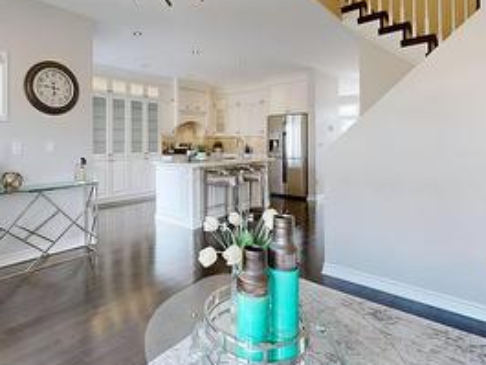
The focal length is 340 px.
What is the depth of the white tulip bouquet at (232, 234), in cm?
133.8
